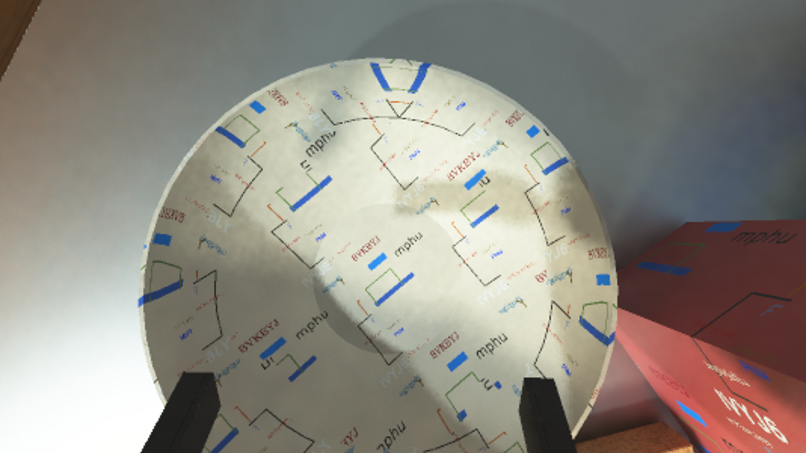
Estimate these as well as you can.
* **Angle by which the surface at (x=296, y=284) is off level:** 34°
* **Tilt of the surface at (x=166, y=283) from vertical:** 16°
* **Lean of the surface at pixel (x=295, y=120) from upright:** 28°
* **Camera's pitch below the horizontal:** 88°
